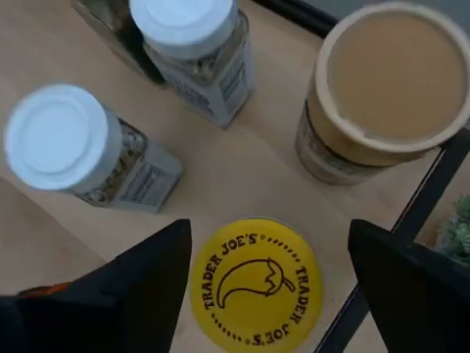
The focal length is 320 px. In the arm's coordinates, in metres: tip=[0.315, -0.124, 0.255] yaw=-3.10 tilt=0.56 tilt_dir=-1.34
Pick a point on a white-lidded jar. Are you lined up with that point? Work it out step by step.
White-lidded jar: at (77, 152)
Spot straight below the gripper: (275, 235)
Error right in the picture ≈ -0.076 m
Error up in the picture ≈ 0.031 m
Picture right, in the arm's axes = (cos(yaw), sin(yaw)) = (cos(-3.10), sin(-3.10)) = (-0.999, -0.042)
Picture up, in the arm's axes = (-sin(yaw), cos(yaw)) = (0.042, -0.999)
Move = error right × picture right + error up × picture up = -0.076 × (-0.999, -0.042) + 0.031 × (0.042, -0.999) = (0.077, -0.028) m
New position = tip + move = (0.315, -0.124) + (0.077, -0.028) = (0.392, -0.152) m
Distance to move = √(0.077² + (-0.028)²) = 0.082 m
Lined up (within 0.02 m)? 0.082 ≥ 0.02, so no
